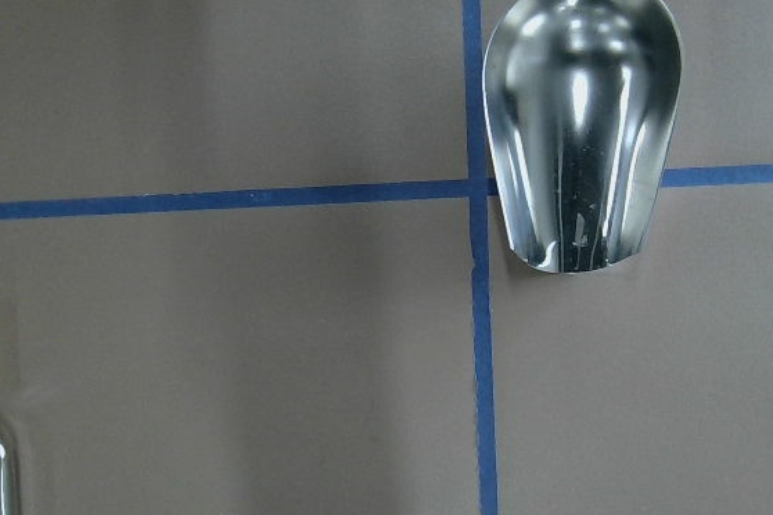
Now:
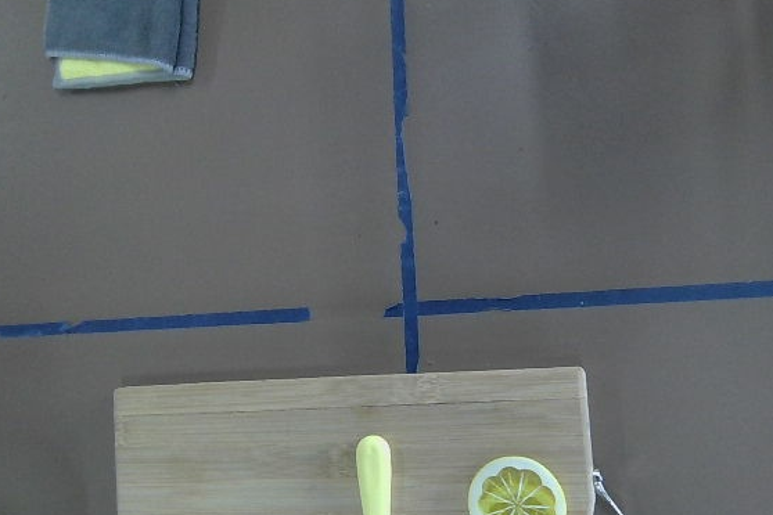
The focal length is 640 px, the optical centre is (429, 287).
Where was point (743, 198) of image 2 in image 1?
[142, 106]
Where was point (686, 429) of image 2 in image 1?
[80, 351]
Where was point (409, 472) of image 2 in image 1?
out of view
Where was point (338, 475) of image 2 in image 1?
out of view
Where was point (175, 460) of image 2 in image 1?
out of view
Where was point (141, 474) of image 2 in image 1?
out of view
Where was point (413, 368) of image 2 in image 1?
out of view
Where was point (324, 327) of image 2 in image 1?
out of view
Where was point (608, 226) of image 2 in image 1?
[9, 132]
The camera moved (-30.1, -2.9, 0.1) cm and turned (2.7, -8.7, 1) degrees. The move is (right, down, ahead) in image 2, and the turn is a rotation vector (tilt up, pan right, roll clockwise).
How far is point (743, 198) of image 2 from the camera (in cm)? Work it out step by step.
In image 1: (142, 106)
Lens distortion: small
Corrected for the turn = (142, 106) rotated by (-2.7, 8.7, -1) degrees = (252, 151)
Disparity in x = 252 - 743 = -491 px
Pixels from centre = 252 - 429 = -177 px
Depth = (focal length * move right - pixels from centre * move ahead) / disparity = (640 * (-30.1) - (-177) * 0.1) / (-491) = (-19264 - (-17.7)) / (-491) = -19246.3 / (-491) = 39.2 cm
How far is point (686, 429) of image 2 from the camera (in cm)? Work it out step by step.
In image 1: (80, 351)
Lens distortion: small
Corrected for the turn = (80, 351) rotated by (-2.7, 8.7, -1) degrees = (197, 381)
Disparity in x = 197 - 686 = -489 px
Pixels from centre = 197 - 429 = -232 px
Depth = (focal length * move right - pixels from centre * move ahead) / disparity = (640 * (-30.1) - (-232) * 0.1) / (-489) = (-19264 - (-23.2)) / (-489) = -19240.8 / (-489) = 39.3 cm
